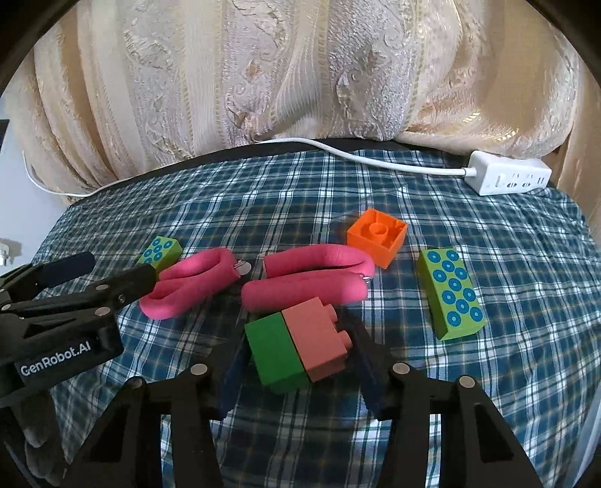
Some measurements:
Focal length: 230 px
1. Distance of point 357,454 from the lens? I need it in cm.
8.3cm or so.
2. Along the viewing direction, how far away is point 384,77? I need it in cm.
Around 16.5cm.
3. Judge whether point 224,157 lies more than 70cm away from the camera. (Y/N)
N.
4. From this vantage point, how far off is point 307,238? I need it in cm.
Maybe 17.9cm.
